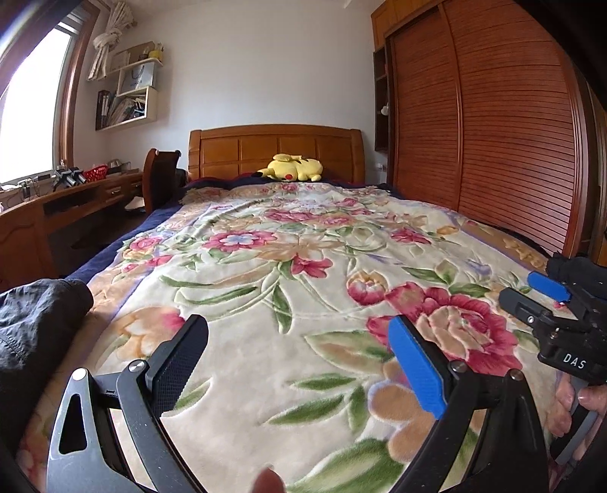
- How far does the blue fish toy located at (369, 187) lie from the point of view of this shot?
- The camera can't see the blue fish toy from here.
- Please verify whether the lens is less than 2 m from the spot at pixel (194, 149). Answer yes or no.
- Yes.
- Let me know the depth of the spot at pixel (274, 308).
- Around 0.37 m.
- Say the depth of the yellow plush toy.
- Approximately 1.57 m.
